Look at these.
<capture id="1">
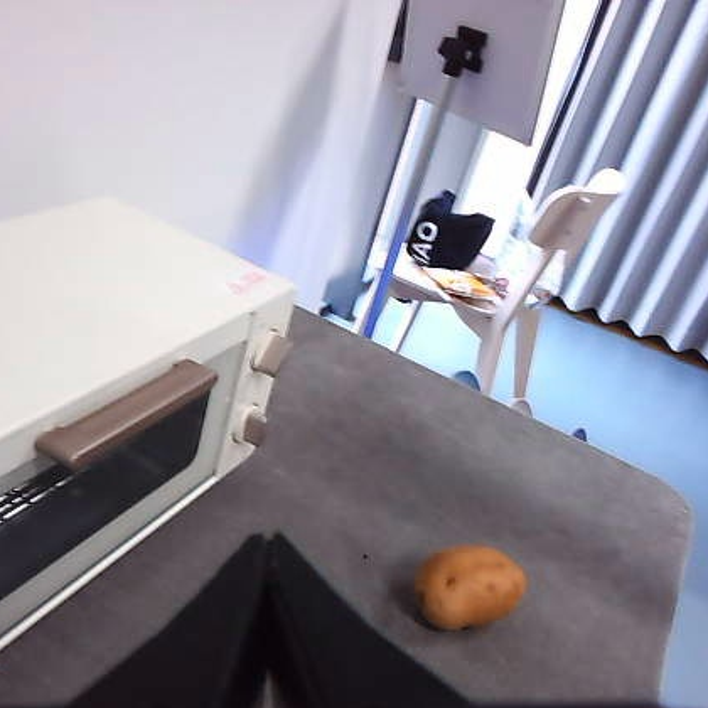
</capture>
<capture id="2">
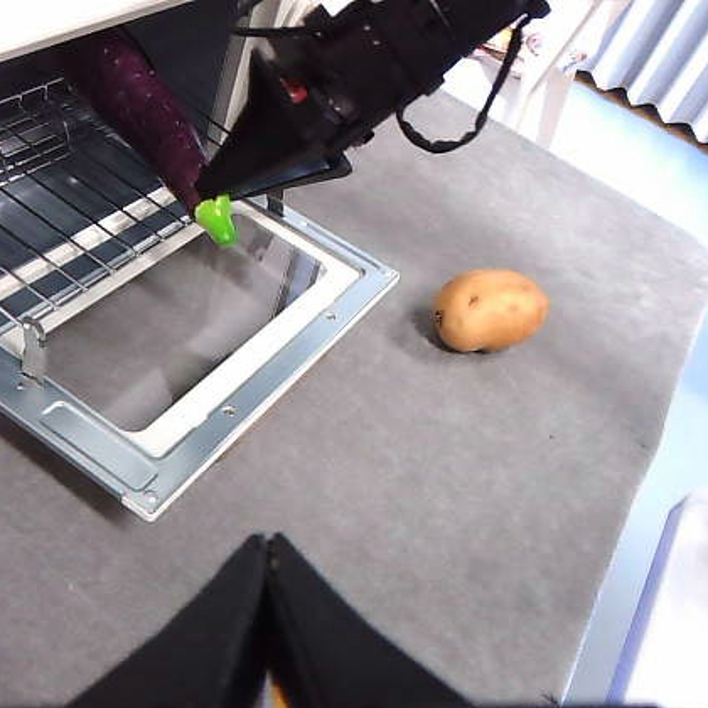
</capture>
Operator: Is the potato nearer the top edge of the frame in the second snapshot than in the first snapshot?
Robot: yes
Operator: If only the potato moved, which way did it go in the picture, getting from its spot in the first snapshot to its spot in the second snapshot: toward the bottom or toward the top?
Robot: toward the top
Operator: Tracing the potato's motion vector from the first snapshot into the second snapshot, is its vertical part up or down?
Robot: up
